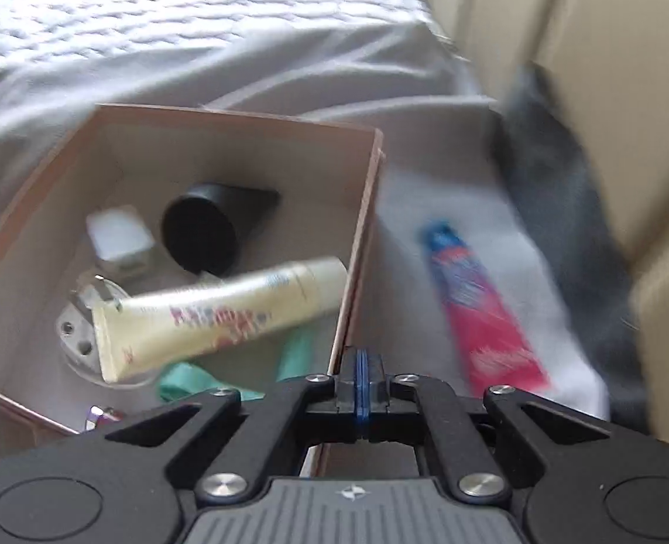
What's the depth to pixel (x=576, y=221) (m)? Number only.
0.214
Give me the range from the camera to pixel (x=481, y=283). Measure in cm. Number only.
24.0
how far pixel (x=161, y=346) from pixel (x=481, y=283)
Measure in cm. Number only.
17.4
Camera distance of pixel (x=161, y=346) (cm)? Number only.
18.7
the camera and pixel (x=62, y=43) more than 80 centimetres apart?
No
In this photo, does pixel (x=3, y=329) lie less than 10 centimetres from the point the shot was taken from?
No
